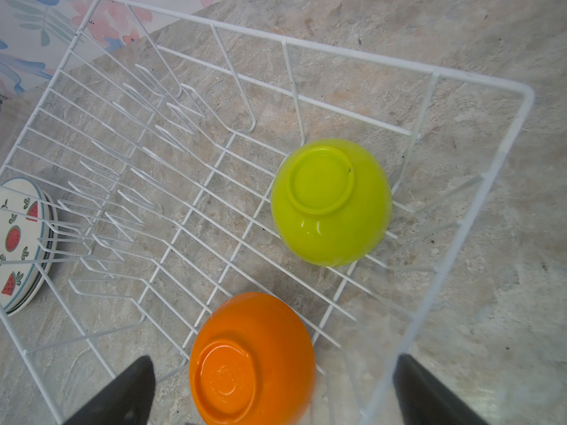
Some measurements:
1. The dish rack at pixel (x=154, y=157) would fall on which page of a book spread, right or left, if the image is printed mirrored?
right
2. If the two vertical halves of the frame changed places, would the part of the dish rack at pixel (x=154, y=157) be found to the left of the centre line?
no
